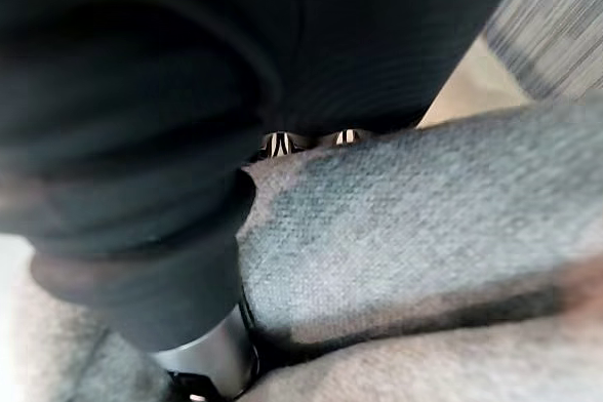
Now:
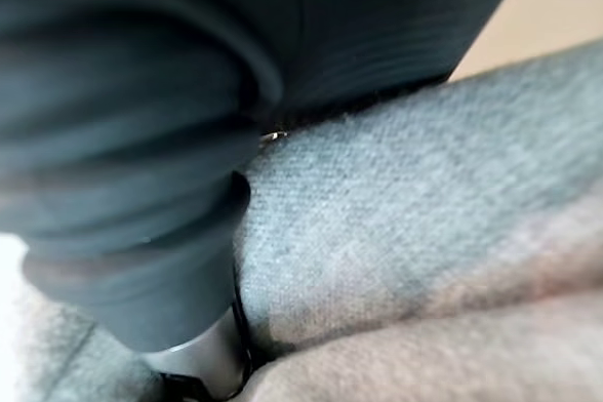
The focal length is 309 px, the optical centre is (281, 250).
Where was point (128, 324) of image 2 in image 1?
moved
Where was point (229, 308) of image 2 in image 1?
on the gripper
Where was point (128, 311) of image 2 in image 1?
moved
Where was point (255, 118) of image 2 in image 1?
on the gripper
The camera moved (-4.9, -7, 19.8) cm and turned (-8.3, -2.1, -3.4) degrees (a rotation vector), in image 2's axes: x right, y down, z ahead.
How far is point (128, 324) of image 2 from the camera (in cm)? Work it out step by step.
Same point in image 1: it moved, so can't triangulate
Depth by eye ≈ 6.4 cm
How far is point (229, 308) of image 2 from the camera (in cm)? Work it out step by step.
Same point in image 1: it moves with the camera, so can't triangulate
Depth by eye ≈ 7.0 cm
